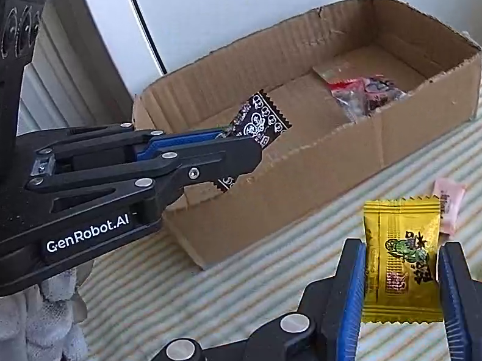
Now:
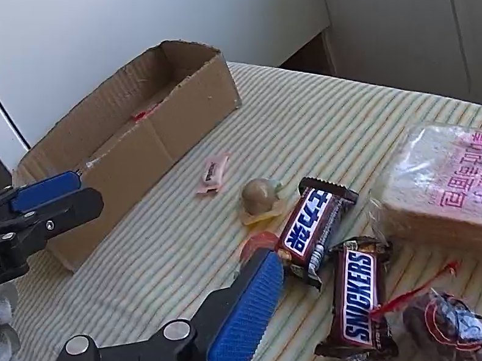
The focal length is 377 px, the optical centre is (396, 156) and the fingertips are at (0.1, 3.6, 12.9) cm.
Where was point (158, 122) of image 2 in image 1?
[388, 117]
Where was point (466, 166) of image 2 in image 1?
out of view
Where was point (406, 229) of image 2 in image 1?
out of view
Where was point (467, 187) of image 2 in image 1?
out of view
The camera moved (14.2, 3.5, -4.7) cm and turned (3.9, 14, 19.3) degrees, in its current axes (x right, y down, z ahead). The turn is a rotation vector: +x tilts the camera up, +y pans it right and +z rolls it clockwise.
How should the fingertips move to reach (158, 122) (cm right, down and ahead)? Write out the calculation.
In image 1: (388, 117)
Lens distortion: too large to triangulate
Depth ≈ 28.0 cm
Right of the camera ≈ -20.8 cm
Down from the camera ≈ -3.0 cm
Offset = (right, down, depth) - fingertips = (-20.8, -3.0, 28.0) - (0.1, 3.6, 12.9) = (-20.9, -6.6, 15.1) cm
Between the fingers? no
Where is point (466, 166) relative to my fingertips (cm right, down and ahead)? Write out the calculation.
In image 1: out of view, so can't triangulate
Depth ≈ 21.7 cm
Right of the camera = (x - centre x) * depth / focal length = (466 - 396) * 21.7 / 377 = 4.0 cm
Down from the camera = (y - centre y) * depth / focal length = (166 - 156) * 21.7 / 377 = 0.6 cm
Offset = (right, down, depth) - fingertips = (4.0, 0.6, 21.7) - (0.1, 3.6, 12.9) = (3.9, -3.0, 8.8) cm
Between the fingers? no
